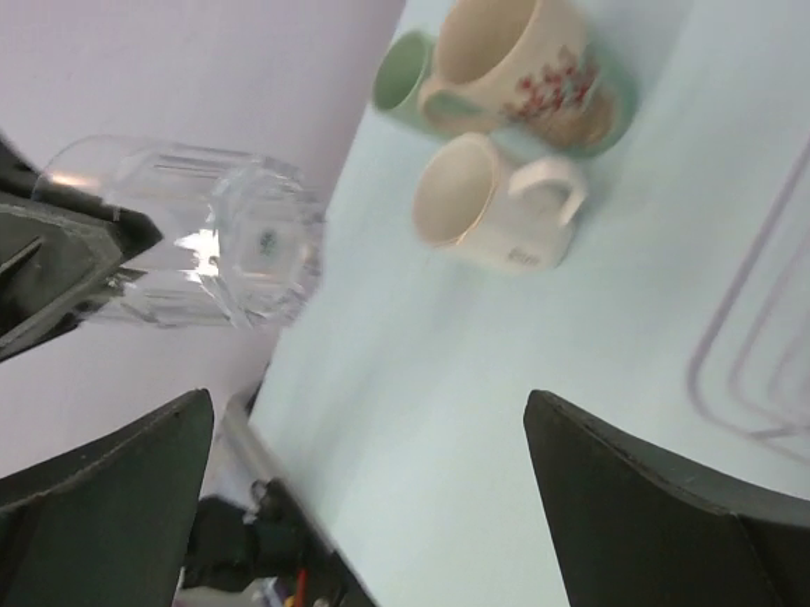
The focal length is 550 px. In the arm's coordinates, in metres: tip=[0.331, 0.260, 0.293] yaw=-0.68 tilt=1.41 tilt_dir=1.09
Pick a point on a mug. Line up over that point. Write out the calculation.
Mug: at (498, 213)
Spot straight below the gripper: (741, 491)
Error right in the image ~ -0.064 m
Error up in the image ~ 0.176 m
Image right, in the arm's axes = (cos(yaw), sin(yaw)) = (cos(-0.68), sin(-0.68)) = (0.778, -0.629)
Image up, in the arm's axes = (-sin(yaw), cos(yaw)) = (0.629, 0.778)
Move = error right * image right + error up * image up = -0.064 * (0.778, -0.629) + 0.176 * (0.629, 0.778) = (0.061, 0.177) m
Goal = tip + move = (0.331, 0.260) + (0.061, 0.177) = (0.392, 0.437) m
Length of the move = sqrt(0.061**2 + 0.177**2) = 0.187 m
Lined up to begin with (within 0.02 m)? 0.187 >= 0.02, so no
